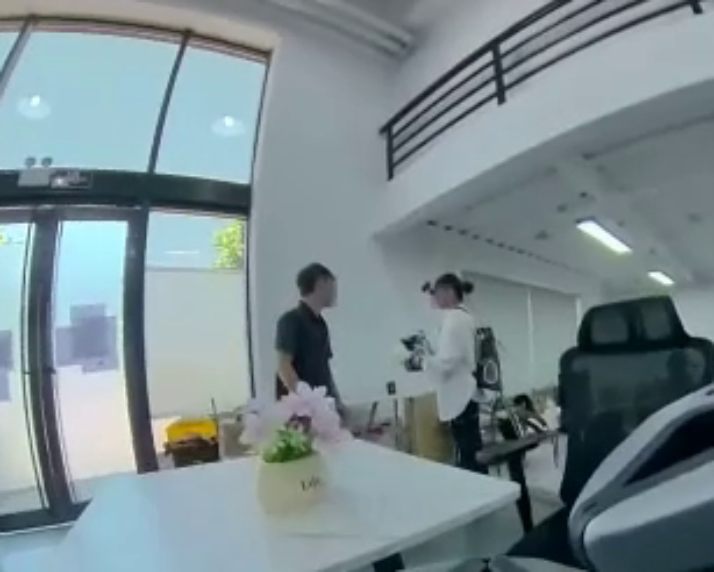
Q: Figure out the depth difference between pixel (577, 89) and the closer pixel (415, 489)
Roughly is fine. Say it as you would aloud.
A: One hundred thirty-six centimetres
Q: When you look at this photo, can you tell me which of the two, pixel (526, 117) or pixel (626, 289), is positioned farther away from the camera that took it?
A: Pixel (626, 289)
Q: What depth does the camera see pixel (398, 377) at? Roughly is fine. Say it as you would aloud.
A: Three hundred thirty-five centimetres
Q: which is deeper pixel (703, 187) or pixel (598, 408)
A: Pixel (703, 187)
